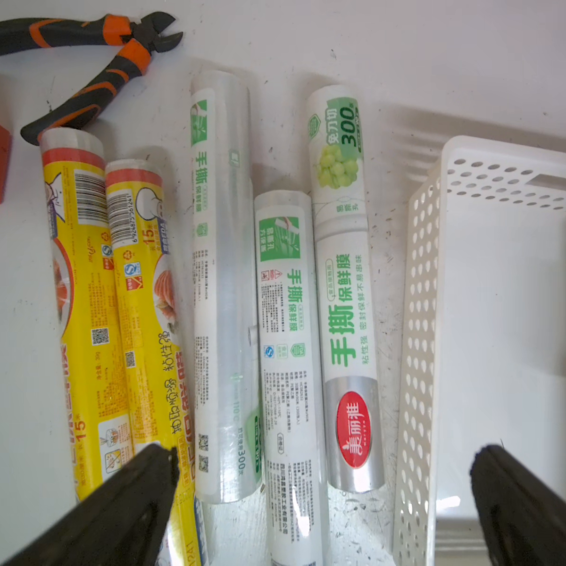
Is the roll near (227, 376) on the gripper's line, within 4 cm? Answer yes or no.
No.

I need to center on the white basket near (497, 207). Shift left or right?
right

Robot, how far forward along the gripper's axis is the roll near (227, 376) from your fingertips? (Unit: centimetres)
11.1

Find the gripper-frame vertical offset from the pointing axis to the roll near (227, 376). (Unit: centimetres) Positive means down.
7.1

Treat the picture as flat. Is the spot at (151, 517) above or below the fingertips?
Below.

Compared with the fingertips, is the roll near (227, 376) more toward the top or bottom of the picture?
Top.

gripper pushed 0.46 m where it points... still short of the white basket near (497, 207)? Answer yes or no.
No.

